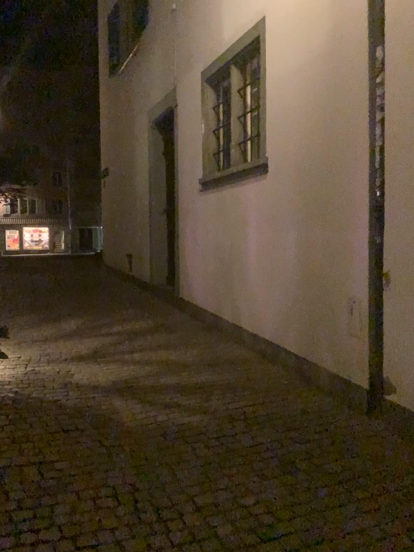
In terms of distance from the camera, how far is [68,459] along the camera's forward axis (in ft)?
10.4

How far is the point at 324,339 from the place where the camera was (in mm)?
4325

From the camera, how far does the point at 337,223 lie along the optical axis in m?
4.08

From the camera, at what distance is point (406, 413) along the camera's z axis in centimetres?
345

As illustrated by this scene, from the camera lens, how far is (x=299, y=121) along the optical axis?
4.53 meters

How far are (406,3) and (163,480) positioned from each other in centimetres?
307

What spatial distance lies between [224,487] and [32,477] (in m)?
1.03

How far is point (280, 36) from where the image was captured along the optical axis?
478 centimetres

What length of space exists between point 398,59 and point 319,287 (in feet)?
5.86

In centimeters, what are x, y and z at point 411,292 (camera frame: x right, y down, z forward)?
(124, 10, 337)

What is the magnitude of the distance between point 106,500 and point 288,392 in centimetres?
188

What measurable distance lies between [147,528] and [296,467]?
3.11 ft

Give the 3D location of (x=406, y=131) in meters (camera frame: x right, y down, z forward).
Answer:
(1.21, -0.88, 3.33)

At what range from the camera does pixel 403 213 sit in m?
3.42

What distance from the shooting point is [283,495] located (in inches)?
111

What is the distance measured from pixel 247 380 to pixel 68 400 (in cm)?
146

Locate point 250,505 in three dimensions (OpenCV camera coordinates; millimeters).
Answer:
(211, 1124, 2732)

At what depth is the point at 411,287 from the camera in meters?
3.37
